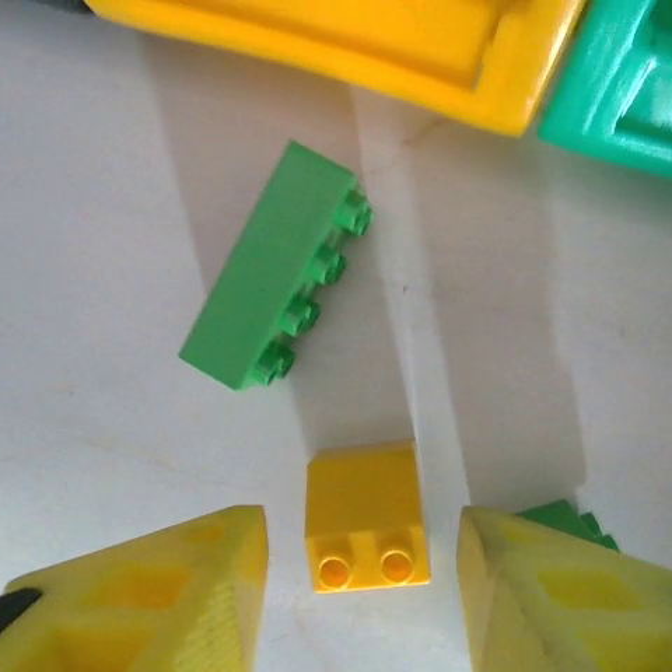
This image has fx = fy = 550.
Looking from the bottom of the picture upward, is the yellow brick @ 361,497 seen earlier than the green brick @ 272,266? yes
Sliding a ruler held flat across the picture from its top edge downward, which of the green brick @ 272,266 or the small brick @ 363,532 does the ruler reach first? the green brick
